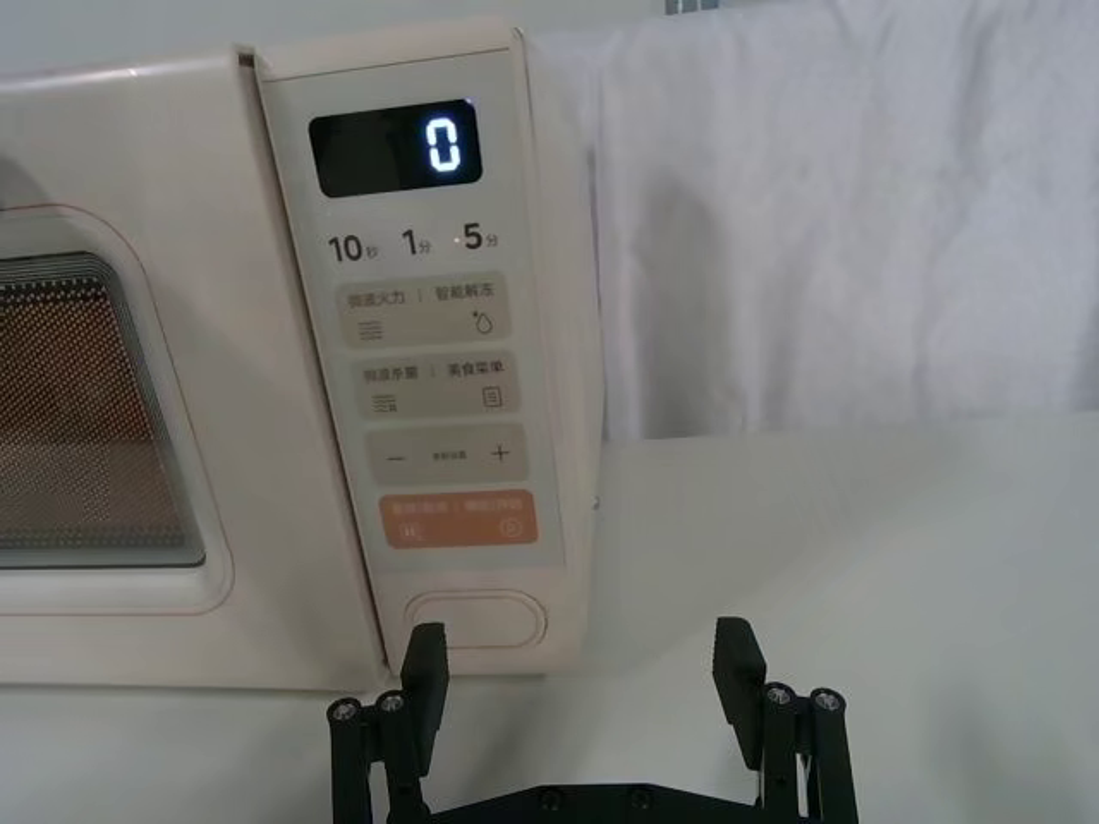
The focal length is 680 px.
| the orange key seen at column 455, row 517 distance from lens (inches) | 9.9 |
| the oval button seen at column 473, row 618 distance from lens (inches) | 10.6 |
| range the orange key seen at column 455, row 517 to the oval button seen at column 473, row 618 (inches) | 1.8 |
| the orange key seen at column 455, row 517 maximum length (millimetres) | 58 |
